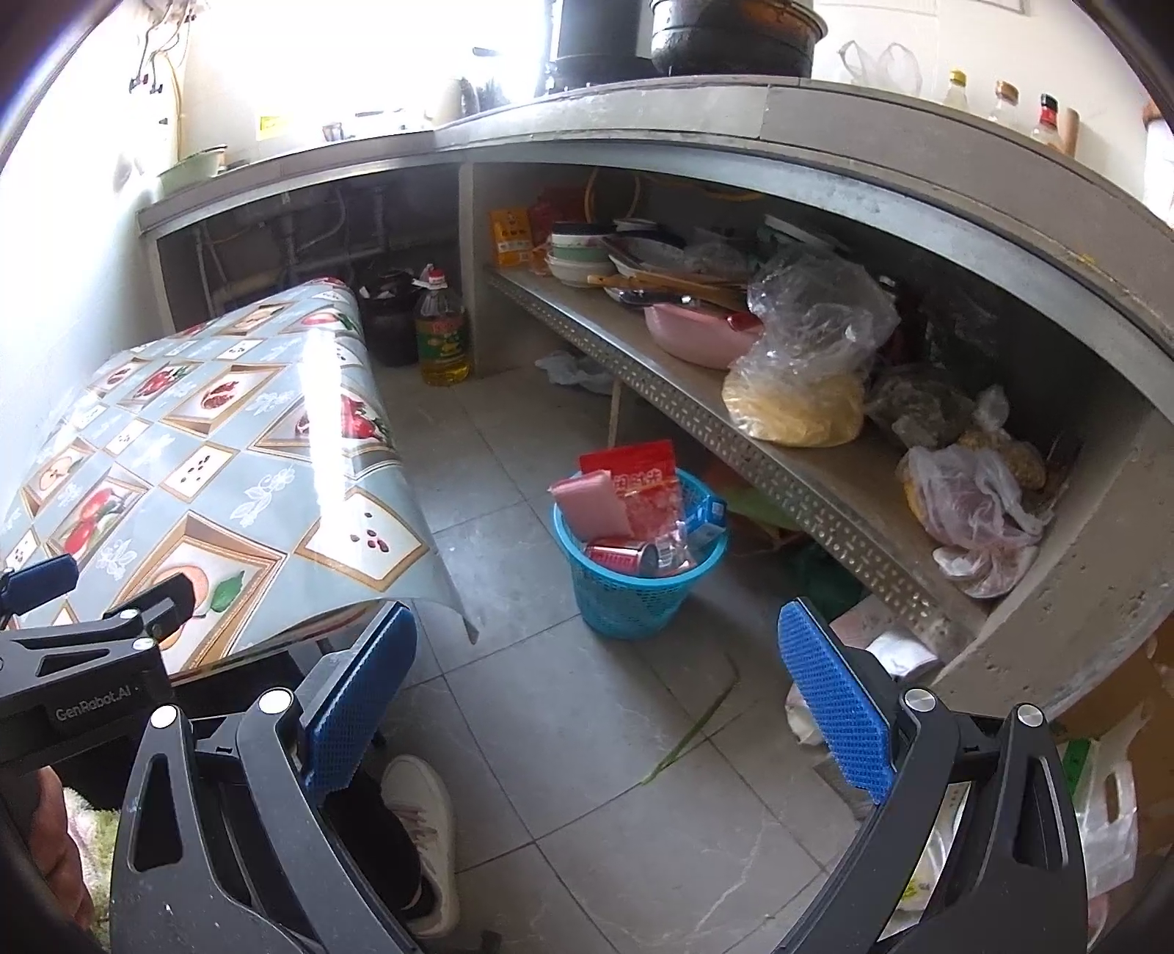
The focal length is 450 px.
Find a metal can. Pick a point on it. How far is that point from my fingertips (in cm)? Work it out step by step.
Where the fingertips would meet: pixel (603, 607), depth ~ 12.9 cm
Metal can: pixel (629, 558), depth ~ 57.8 cm
Ahead = object depth - fingertip depth = 57.8 - 12.9 = 44.9 cm
Right of the fingertips ~ 3.8 cm
Down from the fingertips ~ 6.0 cm
Straight-line distance = sqrt(ahead**2 + right**2 + down**2) = sqrt(44.9**2 + 3.8**2 + 6.0**2) = 45.5 cm
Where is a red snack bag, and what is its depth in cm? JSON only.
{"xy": [642, 472], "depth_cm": 63.5}
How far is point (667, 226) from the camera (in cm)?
112.3
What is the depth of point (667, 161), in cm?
43.2
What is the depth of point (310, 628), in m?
0.188
